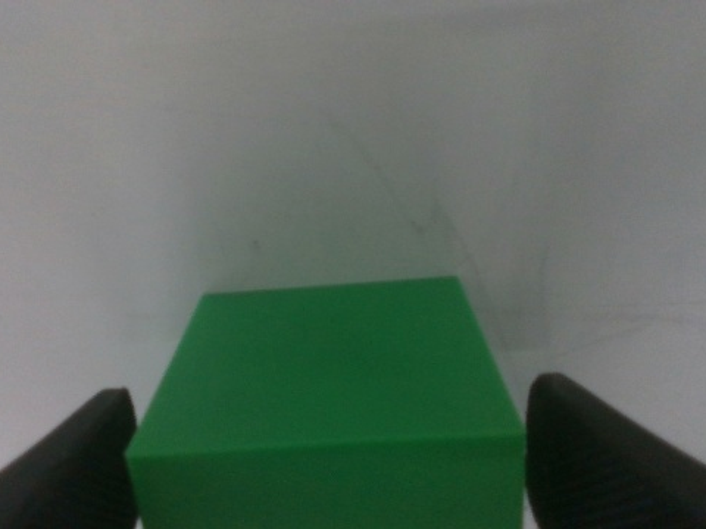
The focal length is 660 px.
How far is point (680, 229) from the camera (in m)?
0.127
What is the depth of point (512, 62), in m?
0.118
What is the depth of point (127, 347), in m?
0.140
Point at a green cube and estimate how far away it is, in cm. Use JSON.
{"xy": [333, 397], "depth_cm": 10.1}
